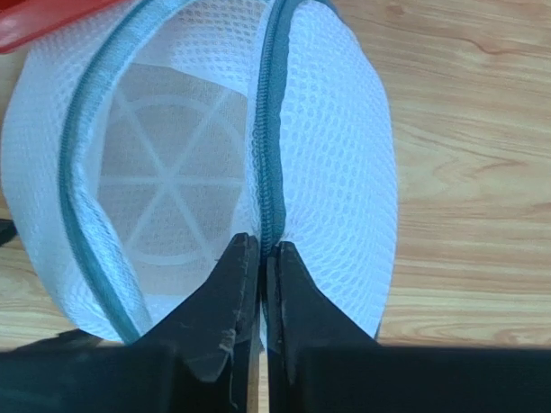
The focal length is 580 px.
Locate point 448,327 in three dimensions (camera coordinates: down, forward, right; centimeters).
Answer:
(7.5, 36.8, 10.9)

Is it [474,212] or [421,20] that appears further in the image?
[474,212]

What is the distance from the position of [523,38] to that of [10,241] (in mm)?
301

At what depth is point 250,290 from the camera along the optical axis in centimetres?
10.9

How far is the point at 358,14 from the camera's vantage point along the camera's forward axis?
312 millimetres

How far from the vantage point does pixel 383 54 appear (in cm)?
31.9

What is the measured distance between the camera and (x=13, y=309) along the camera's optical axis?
32.1 centimetres

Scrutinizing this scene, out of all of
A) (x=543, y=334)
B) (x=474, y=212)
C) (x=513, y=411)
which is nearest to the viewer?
(x=513, y=411)

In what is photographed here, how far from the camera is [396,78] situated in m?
0.324

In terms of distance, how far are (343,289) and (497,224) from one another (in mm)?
220

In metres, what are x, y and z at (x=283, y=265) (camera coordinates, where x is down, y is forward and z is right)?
(0.012, 0.122, 0.002)

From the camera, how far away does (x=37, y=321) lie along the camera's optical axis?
32.4cm

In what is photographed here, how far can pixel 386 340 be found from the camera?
36.3 centimetres

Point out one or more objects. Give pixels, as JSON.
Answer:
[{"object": "laundry bag", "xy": [336, 156]}]

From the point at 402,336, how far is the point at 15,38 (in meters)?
0.273

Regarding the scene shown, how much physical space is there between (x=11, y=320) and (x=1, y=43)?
17.0 cm

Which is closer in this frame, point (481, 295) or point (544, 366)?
point (544, 366)

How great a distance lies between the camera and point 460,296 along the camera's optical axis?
1.194 feet
